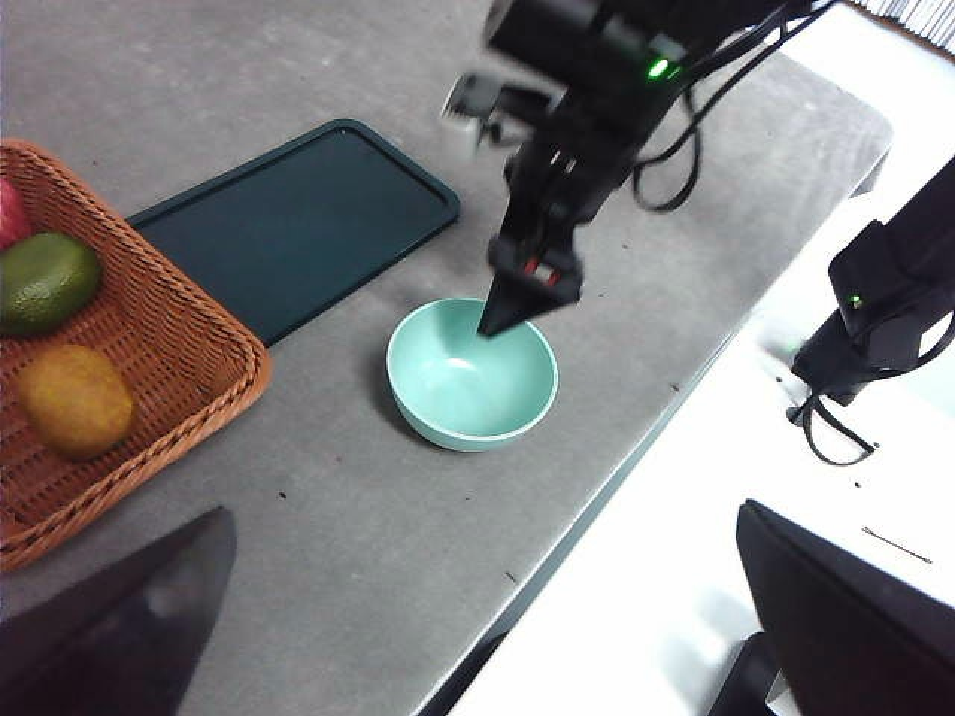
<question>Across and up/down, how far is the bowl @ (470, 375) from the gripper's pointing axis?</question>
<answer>left 1.5 cm, down 12.1 cm</answer>
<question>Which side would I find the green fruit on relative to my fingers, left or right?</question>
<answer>left</answer>
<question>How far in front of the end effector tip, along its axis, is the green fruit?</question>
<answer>31.9 cm</answer>
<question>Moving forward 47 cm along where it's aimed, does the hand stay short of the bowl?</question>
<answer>no</answer>
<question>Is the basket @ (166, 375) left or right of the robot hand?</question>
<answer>left</answer>
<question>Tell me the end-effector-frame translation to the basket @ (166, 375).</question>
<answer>left 22.2 cm, down 10.2 cm, forward 32.7 cm</answer>
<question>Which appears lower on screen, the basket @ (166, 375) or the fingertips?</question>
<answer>the fingertips</answer>
